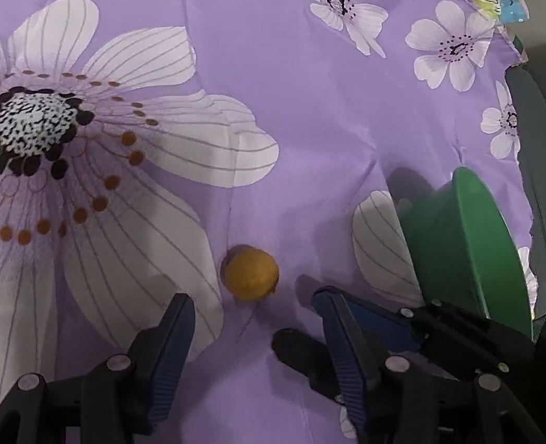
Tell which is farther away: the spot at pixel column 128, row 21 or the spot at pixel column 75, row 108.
spot at pixel column 128, row 21

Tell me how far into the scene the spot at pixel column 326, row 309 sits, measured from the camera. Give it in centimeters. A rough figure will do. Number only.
11

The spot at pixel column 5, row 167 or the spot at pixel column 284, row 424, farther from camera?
spot at pixel column 284, row 424

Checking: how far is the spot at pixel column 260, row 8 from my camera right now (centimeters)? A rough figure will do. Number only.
27

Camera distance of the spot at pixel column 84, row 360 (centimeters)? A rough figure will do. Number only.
10

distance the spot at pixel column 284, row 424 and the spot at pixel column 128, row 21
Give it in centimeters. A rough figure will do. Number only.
26

